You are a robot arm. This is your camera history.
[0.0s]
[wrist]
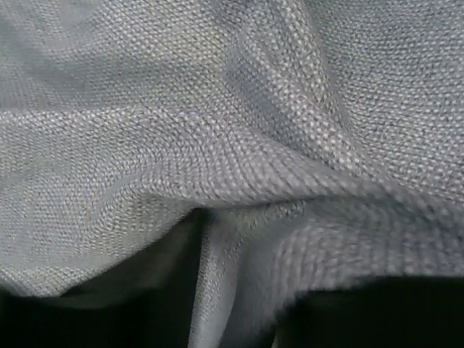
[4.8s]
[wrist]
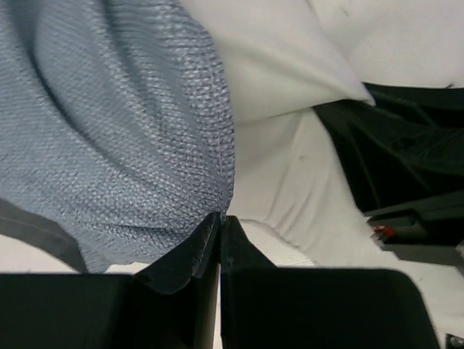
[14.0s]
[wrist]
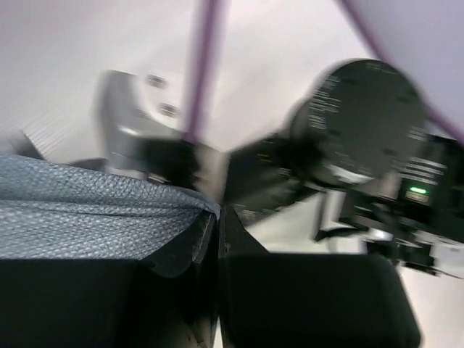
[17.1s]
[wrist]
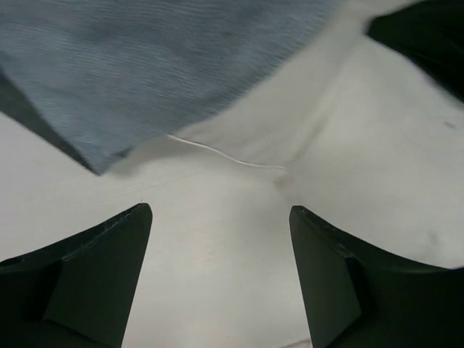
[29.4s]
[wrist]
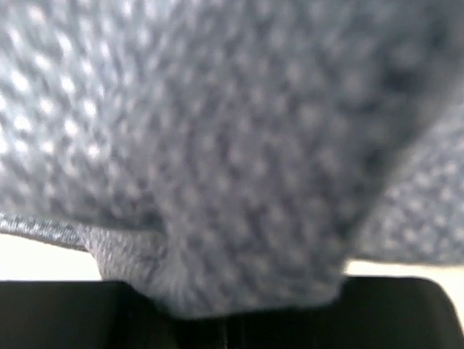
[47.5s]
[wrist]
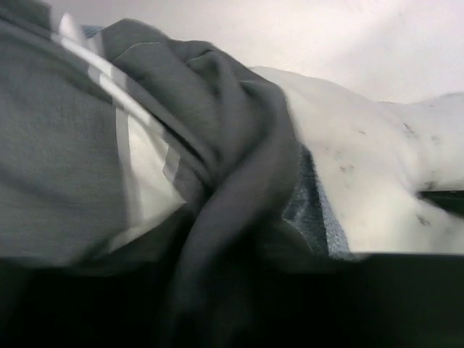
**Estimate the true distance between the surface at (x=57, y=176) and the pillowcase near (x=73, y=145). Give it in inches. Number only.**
0.6

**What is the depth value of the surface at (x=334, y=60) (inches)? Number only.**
11.6

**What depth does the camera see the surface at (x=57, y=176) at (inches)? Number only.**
4.7

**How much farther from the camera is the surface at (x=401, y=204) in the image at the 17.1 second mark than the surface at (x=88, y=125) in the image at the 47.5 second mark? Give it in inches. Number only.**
9.0

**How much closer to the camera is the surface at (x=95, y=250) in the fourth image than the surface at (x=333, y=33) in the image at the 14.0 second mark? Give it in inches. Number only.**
17.0

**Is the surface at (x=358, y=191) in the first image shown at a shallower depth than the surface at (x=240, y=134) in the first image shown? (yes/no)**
Yes

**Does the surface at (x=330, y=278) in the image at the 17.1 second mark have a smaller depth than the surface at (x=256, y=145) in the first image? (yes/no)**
Yes

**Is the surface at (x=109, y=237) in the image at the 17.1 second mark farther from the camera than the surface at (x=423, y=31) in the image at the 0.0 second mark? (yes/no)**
No

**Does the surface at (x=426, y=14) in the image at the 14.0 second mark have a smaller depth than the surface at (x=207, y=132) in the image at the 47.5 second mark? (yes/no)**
No

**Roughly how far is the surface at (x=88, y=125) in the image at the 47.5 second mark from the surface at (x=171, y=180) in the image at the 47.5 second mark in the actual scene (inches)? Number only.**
1.9

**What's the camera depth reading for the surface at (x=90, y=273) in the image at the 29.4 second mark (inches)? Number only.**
7.1

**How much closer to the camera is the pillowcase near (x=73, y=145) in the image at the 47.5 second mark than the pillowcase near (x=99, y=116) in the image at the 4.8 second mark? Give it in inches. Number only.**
1.8

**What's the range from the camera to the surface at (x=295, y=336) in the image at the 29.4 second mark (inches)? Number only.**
1.3

